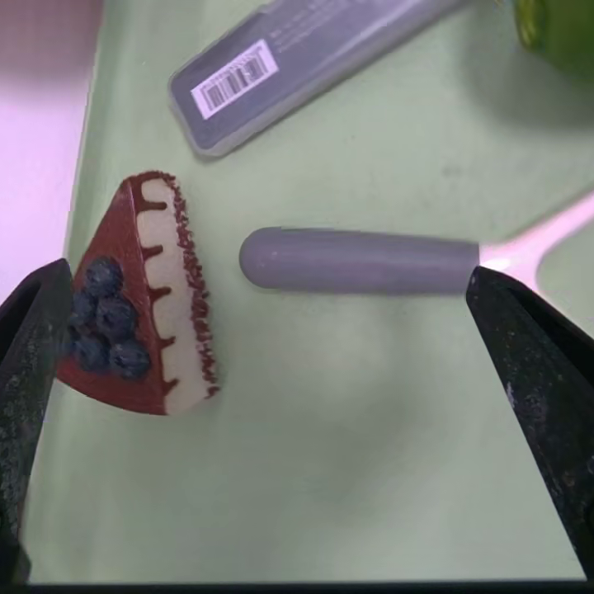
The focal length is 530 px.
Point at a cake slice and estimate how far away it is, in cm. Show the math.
Position in the image: (134, 355)
Edge pixels: (117, 191), (141, 411)
Size in the image = √((141 - 117)² + (411 - 191)²) = 221 px
Actual size ≈ 8.4 cm
Depth = focal length × actual size / size in the image = 530 × 8.4 / 221 = 20.1 cm
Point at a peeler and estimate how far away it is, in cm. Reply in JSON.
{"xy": [314, 261], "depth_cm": 19.3}
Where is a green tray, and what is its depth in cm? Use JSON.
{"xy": [347, 473], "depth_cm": 22.0}
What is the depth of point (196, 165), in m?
0.228
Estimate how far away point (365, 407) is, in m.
0.213
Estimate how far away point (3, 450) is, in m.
0.083
